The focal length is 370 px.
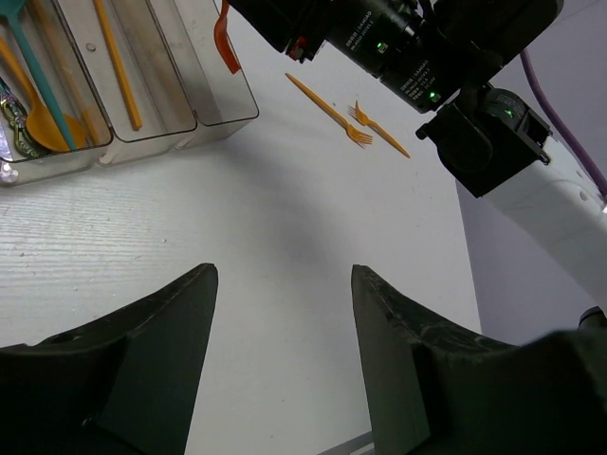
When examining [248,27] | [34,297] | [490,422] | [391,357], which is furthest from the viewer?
[248,27]

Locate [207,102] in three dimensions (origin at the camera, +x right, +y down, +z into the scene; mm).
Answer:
(-103, -148, 428)

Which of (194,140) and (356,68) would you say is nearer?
(194,140)

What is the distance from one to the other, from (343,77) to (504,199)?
0.404 m

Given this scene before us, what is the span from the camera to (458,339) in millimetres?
75

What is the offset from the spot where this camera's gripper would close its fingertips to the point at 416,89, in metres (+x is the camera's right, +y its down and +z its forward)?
(0.102, -0.130, 0.147)

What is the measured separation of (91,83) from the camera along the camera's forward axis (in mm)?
286

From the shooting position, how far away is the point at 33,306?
284mm

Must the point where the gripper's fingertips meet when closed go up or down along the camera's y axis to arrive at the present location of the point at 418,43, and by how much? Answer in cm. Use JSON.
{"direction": "up", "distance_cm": 15.7}

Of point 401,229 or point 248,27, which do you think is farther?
point 401,229

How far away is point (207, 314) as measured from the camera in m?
0.136

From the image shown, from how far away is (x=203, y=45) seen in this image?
1.372ft

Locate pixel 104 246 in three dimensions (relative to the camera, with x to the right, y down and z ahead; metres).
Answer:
(-0.169, 0.014, 0.326)

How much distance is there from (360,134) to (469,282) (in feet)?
1.326

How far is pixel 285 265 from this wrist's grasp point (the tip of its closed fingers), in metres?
0.308

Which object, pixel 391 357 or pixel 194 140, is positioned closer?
pixel 391 357

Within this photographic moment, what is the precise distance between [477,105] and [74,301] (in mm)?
354

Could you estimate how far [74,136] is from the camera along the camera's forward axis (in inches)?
12.44

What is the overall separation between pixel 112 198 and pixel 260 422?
0.271 meters

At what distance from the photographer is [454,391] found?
52 mm

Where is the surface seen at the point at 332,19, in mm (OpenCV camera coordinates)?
(27, -158, 276)

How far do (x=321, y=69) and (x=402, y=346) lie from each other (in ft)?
1.897

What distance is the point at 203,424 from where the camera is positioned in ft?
1.154

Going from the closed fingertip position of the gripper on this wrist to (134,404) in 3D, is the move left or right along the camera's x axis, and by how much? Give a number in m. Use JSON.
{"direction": "left", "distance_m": 0.029}

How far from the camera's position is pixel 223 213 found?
1.354ft

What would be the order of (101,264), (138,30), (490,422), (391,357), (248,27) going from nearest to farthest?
(490,422) < (391,357) < (101,264) < (138,30) < (248,27)
